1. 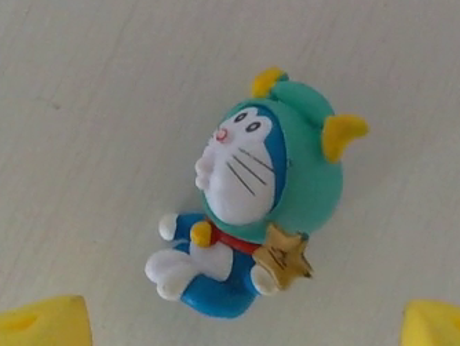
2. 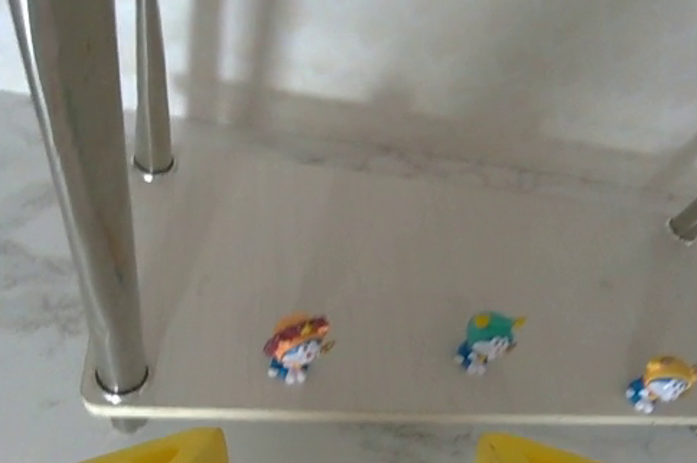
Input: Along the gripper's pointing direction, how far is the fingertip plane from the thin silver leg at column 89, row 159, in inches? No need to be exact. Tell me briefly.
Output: Approx. 4 in.
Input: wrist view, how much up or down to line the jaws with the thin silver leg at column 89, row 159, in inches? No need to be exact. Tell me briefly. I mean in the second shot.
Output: 1 in up in the tool frame.
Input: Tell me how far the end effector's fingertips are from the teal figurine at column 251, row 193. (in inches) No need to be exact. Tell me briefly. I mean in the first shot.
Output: Around 1 in to the teal figurine at column 251, row 193.
